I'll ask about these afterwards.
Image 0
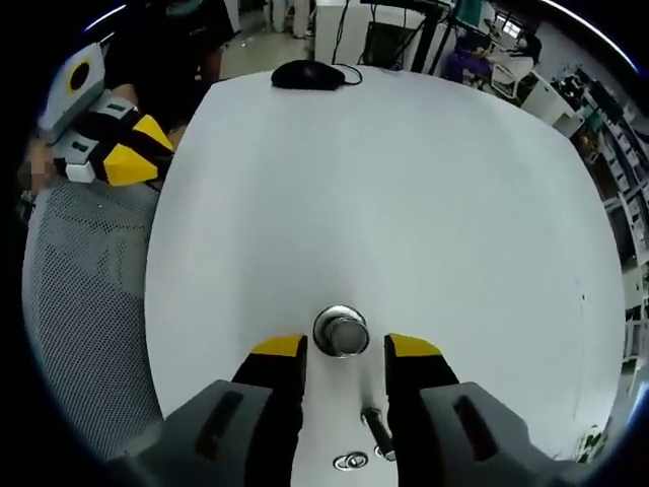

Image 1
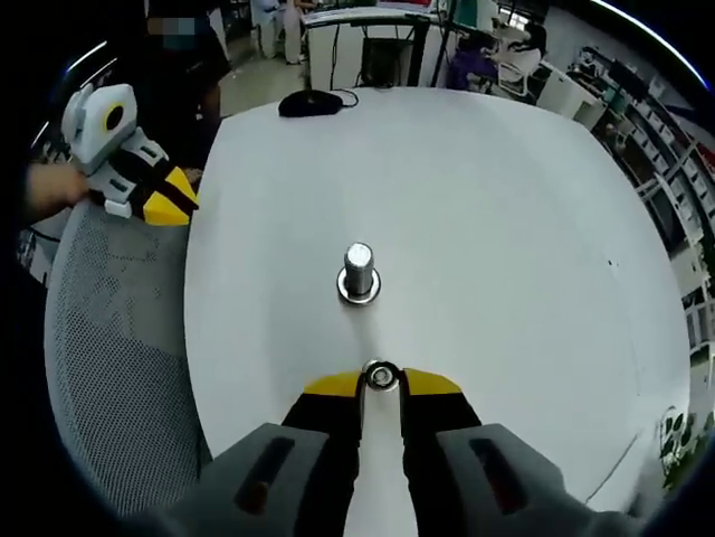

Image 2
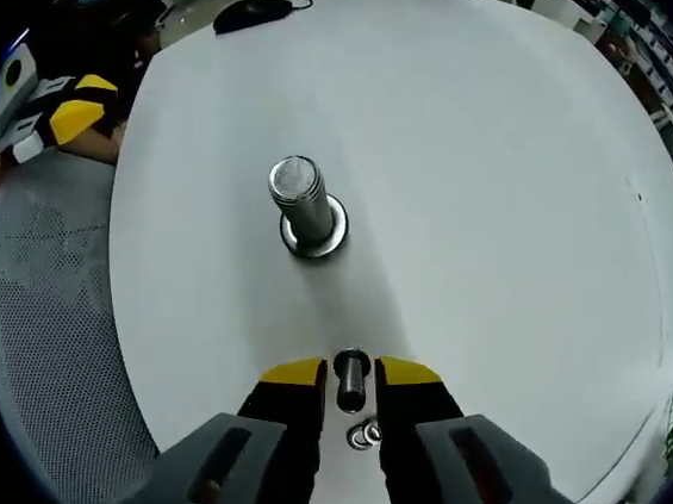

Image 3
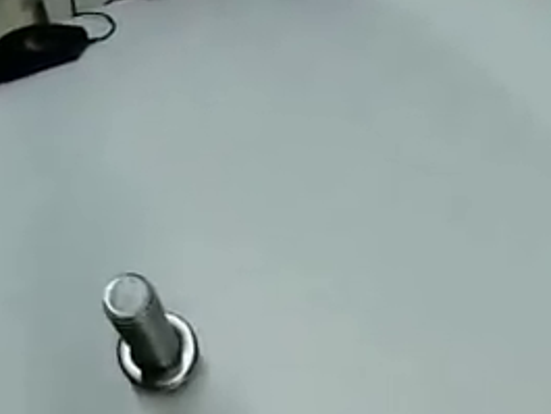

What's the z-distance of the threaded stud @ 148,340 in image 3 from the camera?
around 151 millimeters
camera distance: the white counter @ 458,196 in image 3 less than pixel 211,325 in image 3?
nope
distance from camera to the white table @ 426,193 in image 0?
around 197 millimeters
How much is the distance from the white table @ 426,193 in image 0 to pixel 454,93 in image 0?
around 292 millimeters
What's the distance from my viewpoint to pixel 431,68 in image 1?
around 1339 millimeters
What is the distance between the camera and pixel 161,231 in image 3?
around 241 millimeters
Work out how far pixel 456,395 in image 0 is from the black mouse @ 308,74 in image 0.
around 359 millimeters
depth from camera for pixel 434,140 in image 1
around 311 millimeters
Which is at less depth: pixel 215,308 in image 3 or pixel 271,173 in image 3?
pixel 215,308 in image 3
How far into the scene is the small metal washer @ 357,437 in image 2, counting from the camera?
around 119 millimeters
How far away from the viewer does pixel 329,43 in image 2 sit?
around 191 millimeters
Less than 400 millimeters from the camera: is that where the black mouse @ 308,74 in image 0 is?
yep
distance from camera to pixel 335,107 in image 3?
around 316 millimeters
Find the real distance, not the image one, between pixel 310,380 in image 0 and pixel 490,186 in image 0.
around 282 millimeters
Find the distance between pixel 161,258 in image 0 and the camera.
around 160 millimeters
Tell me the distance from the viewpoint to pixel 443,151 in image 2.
around 154 millimeters
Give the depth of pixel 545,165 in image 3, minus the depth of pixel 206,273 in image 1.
81 millimeters
